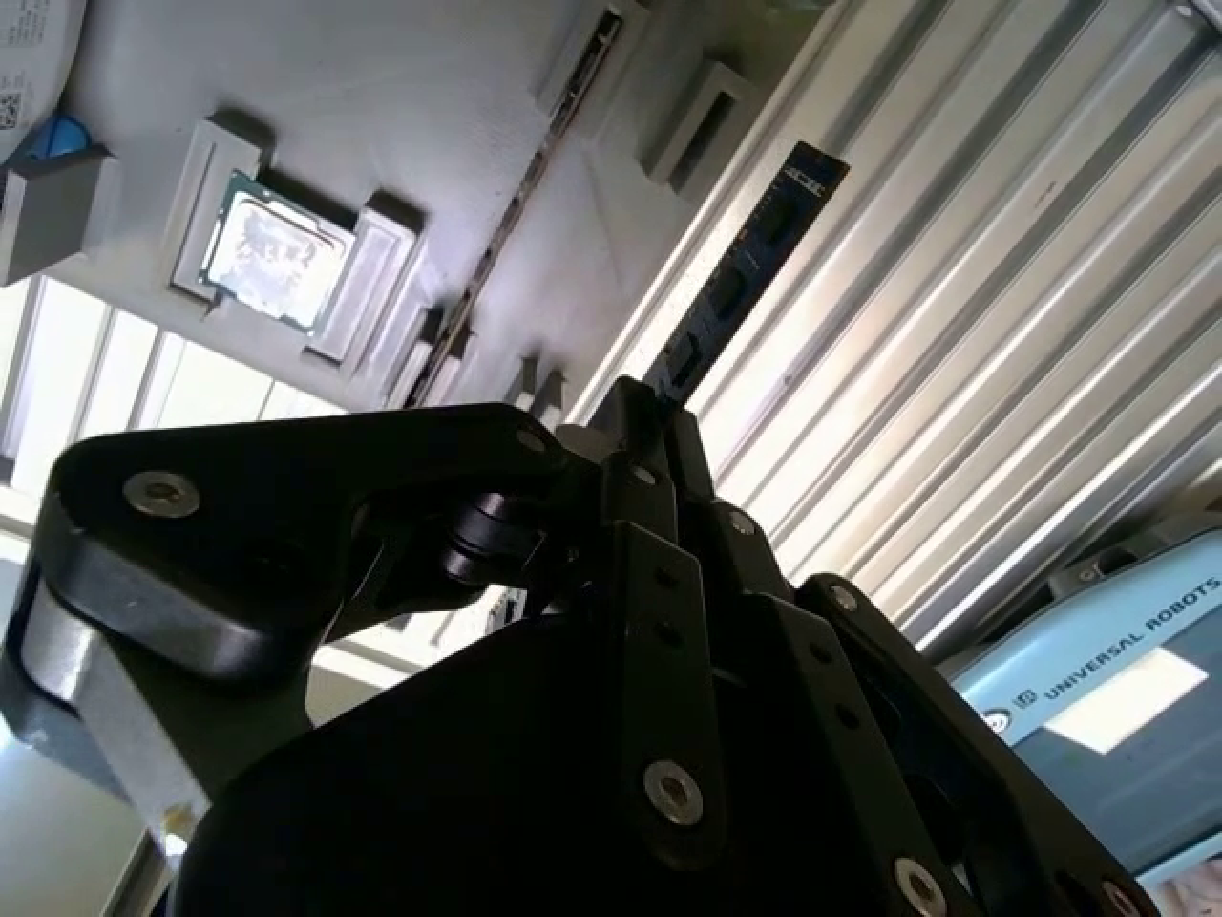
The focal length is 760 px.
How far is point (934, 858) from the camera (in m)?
0.067
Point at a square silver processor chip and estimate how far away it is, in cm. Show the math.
Location: (277, 256)
Opposite edges: (248, 304), (297, 206)
Size in the image = sqrt((297 - 248)^2 + (304 - 206)^2) = 110 px
True size ≈ 3.4 cm
Depth = focal length * true size / size in the image = 760 * 3.4 / 110 = 23.5 cm
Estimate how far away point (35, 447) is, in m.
0.275
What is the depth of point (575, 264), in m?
0.245
